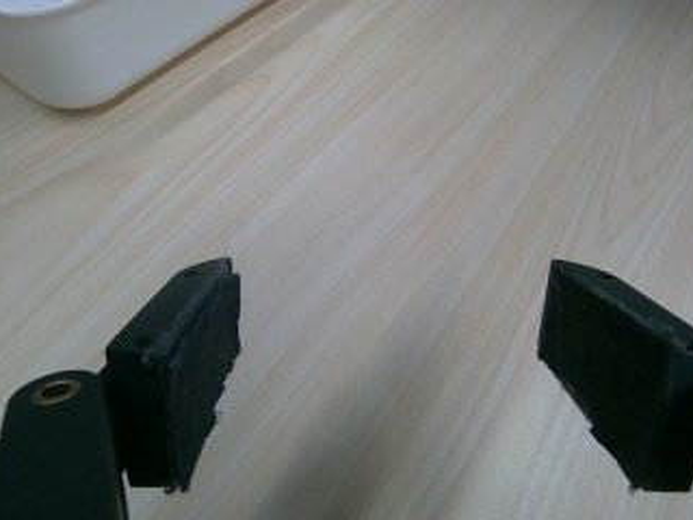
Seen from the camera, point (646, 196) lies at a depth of 0.206 metres.
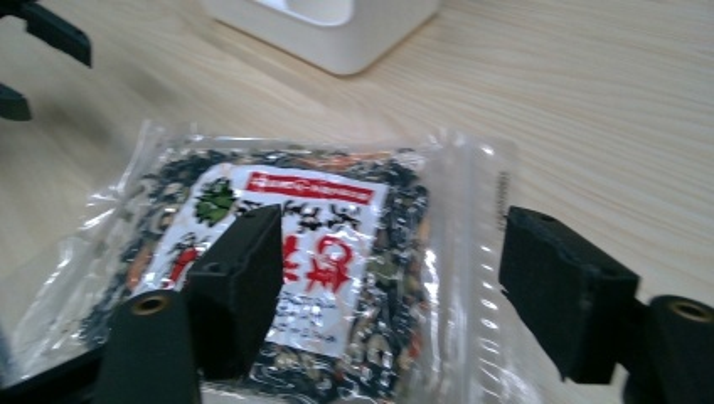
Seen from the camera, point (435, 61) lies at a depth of 0.290 metres.
